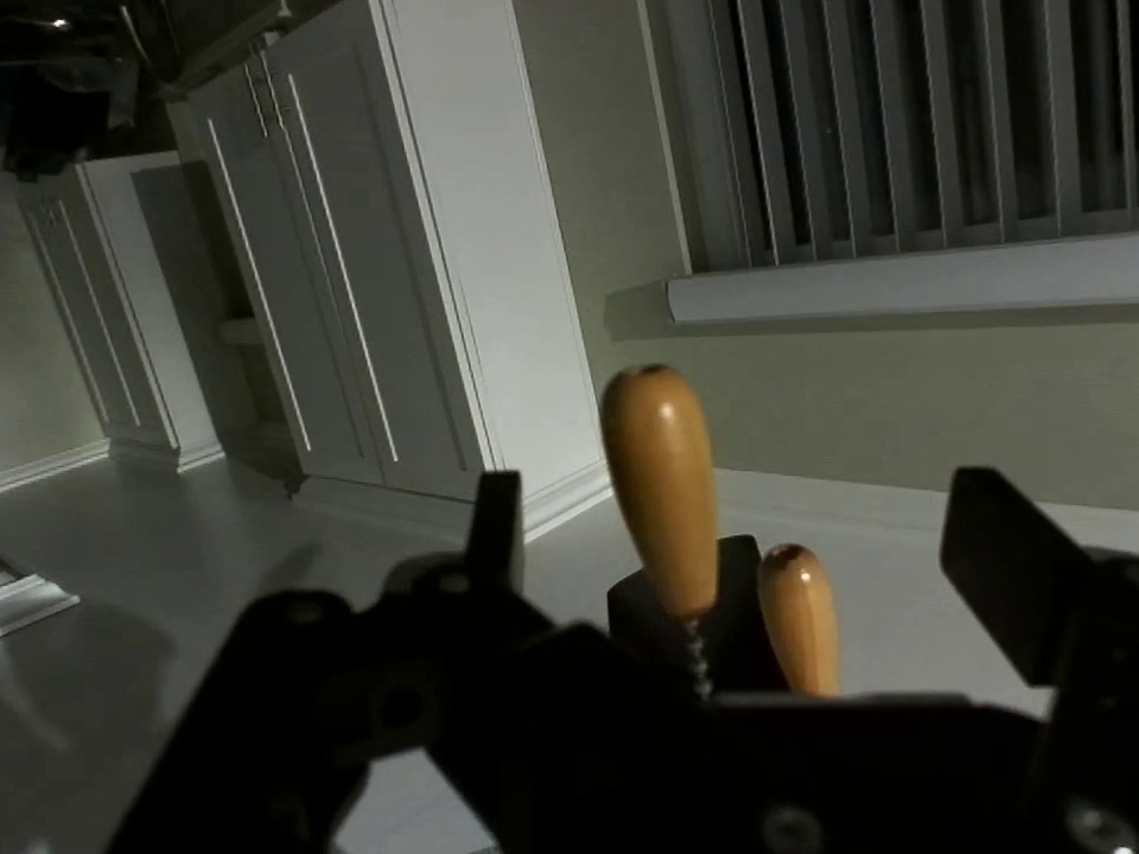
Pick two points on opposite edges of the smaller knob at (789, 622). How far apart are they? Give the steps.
Physical span ≈ 1.5 cm
Edges: (765, 626), (836, 616)
Span in pixels = √((836 − 765)² + (626 − 616)²) = 72 px
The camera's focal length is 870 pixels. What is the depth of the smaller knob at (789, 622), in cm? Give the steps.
Depth = focal length × physical span / span in pixels = 870 × 1.5 / 72 = 18.1 cm
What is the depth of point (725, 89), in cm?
156.1
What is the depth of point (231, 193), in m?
2.23
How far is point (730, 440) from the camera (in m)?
1.81
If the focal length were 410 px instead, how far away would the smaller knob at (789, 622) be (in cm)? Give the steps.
Depth = focal length × physical span / span in pixels = 410 × 1.5 / 72 = 8.5 cm
